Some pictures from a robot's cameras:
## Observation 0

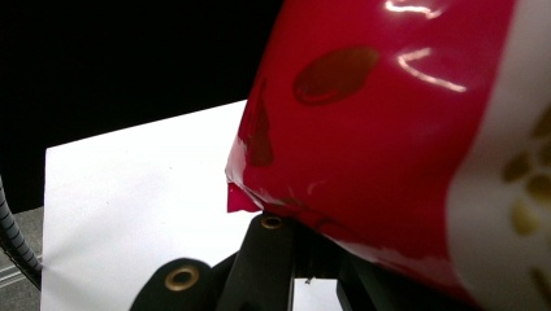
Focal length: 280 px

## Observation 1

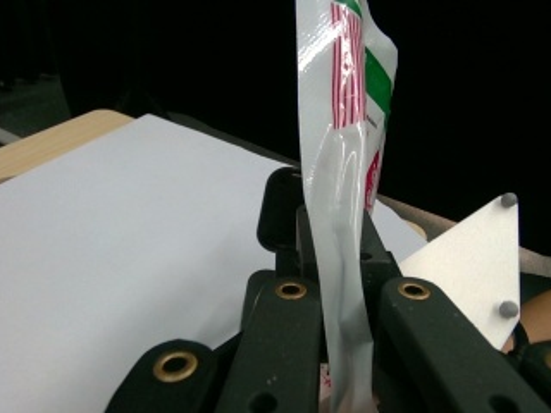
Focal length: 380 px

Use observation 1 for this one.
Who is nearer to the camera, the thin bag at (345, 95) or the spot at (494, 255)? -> The thin bag at (345, 95)
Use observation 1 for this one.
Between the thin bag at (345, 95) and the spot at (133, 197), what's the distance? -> Approximately 433 mm
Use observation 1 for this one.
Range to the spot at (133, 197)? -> Approximately 477 mm
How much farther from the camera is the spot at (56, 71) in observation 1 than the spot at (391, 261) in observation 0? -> 2148 mm
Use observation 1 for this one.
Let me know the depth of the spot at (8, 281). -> Approximately 356 mm
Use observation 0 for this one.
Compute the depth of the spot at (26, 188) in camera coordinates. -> Approximately 853 mm
